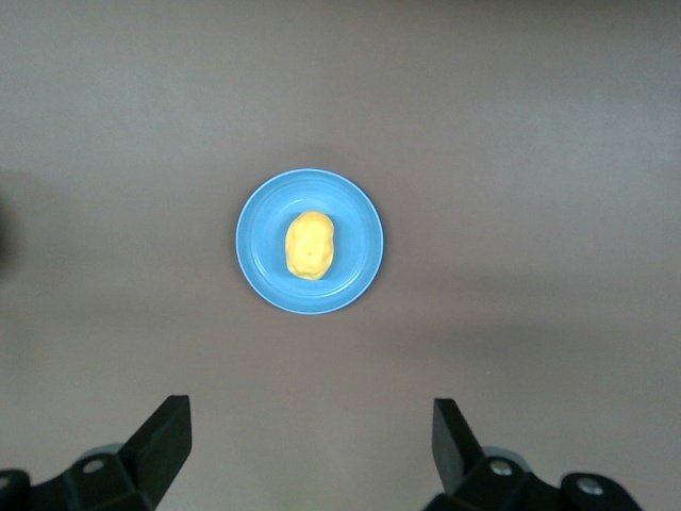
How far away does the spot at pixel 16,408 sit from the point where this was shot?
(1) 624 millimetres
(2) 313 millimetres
(1) 624 millimetres
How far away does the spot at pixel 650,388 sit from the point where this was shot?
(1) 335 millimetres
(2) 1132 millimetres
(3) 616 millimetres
(3) 616 millimetres
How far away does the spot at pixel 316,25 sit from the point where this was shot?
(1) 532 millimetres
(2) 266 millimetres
(1) 532 millimetres
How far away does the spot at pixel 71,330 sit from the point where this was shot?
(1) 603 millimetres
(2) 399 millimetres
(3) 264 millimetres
(1) 603 millimetres
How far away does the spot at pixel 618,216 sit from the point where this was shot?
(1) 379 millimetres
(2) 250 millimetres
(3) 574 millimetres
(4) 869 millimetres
(3) 574 millimetres
